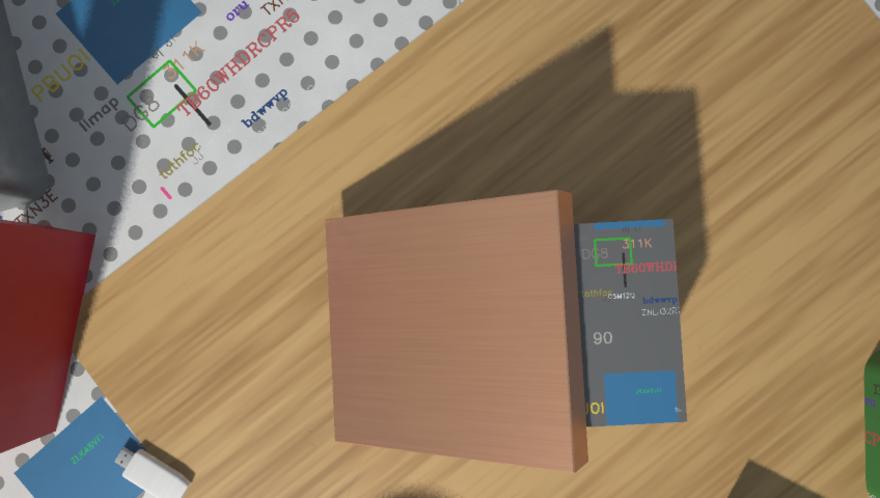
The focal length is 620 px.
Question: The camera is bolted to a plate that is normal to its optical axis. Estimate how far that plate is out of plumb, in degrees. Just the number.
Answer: 87

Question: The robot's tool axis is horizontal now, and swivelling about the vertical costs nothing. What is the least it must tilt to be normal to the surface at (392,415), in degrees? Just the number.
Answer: 57

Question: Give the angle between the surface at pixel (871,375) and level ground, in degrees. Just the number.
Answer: 90

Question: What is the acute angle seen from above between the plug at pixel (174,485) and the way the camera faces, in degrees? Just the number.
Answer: 58

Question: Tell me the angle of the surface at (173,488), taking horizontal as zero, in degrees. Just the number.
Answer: 2

